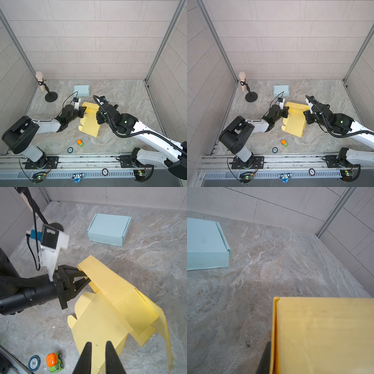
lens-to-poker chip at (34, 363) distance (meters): 0.316
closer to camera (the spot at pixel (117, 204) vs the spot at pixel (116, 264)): spot at pixel (116, 264)
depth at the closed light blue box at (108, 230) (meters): 0.425
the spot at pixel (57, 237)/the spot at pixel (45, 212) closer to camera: spot at pixel (57, 237)
